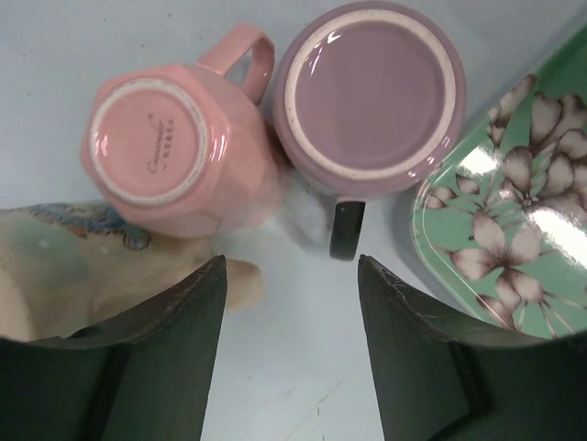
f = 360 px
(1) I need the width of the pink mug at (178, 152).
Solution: 0.077 meters
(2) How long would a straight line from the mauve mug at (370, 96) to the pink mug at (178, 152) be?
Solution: 0.082 meters
